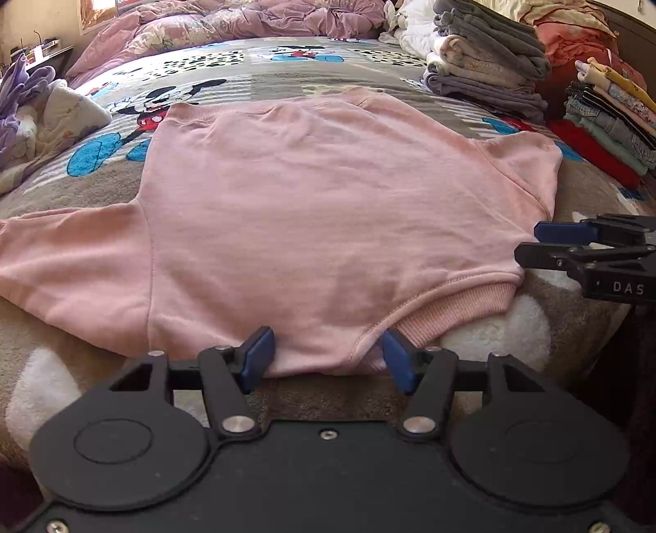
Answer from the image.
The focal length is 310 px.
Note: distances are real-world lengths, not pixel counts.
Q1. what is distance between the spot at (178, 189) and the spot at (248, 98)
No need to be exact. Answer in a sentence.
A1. My estimate is 10 in.

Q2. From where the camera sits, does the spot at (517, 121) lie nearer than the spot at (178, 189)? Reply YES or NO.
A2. NO

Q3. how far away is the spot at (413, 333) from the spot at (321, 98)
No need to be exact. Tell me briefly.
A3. Roughly 14 in in a straight line.

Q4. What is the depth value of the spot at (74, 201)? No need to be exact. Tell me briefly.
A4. Depth: 8 in.

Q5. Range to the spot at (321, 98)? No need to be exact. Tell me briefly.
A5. 15 in or so.

